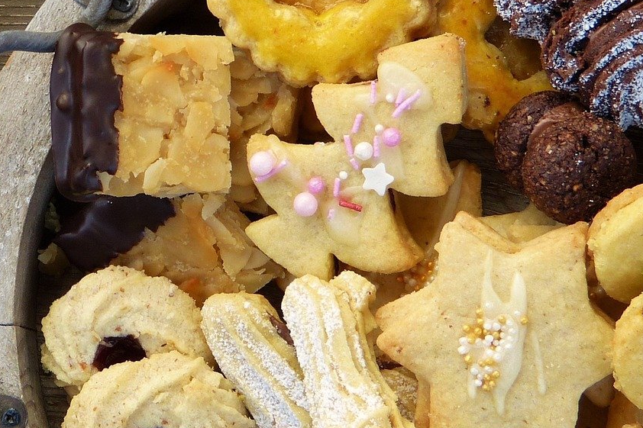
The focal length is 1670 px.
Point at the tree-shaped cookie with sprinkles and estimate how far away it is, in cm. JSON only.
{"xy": [360, 165], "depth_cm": 38.2}
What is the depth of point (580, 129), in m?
0.36
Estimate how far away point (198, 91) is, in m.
0.38
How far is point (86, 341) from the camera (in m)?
0.40
